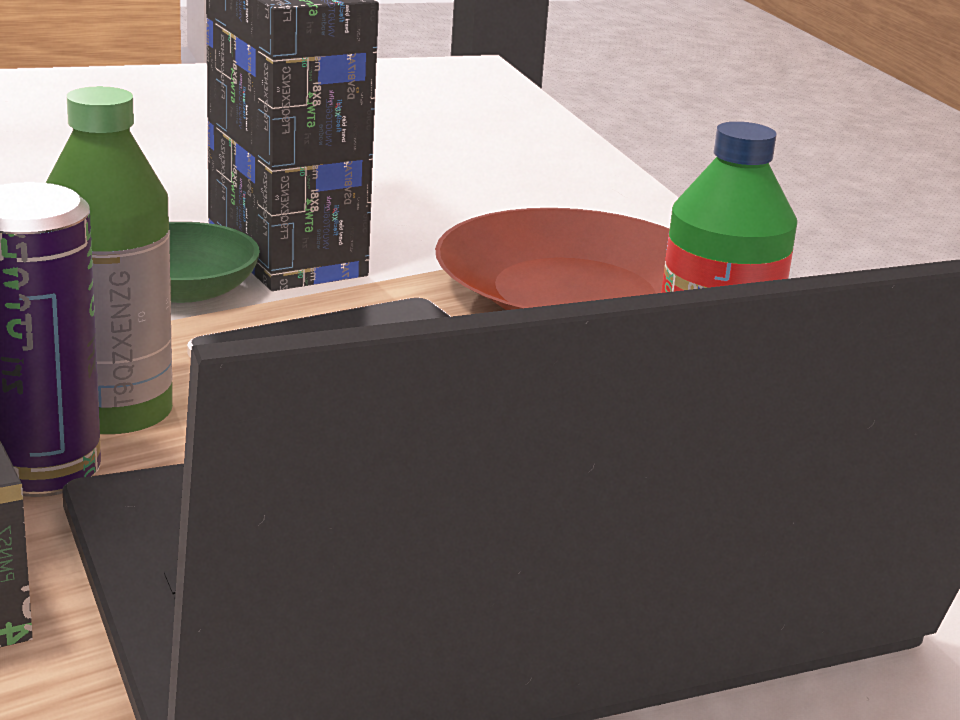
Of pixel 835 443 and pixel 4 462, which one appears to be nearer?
pixel 835 443

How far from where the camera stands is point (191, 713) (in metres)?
0.51

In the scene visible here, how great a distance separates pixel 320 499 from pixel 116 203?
1.024 feet

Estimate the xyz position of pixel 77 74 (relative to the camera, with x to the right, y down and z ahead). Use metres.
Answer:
(-0.334, -0.237, 1.313)

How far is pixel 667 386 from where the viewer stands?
19.03 inches

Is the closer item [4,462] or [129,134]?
[4,462]

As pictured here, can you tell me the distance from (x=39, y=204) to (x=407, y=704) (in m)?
0.28

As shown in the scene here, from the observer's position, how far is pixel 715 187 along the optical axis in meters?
0.79

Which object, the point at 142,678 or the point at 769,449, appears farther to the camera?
the point at 142,678

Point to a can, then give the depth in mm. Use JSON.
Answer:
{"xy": [47, 337], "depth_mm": 680}

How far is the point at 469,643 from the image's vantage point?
535 millimetres

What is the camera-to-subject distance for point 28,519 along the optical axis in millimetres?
699

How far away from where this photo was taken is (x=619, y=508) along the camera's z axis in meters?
0.52

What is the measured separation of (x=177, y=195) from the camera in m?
1.07

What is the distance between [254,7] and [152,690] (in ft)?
1.46

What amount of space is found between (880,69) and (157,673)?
4765mm

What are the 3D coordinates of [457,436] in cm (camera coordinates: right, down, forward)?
(-0.7, 2.2, 46.3)

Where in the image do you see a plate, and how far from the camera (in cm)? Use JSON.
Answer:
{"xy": [554, 256], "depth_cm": 100.7}

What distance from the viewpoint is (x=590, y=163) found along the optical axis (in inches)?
46.97
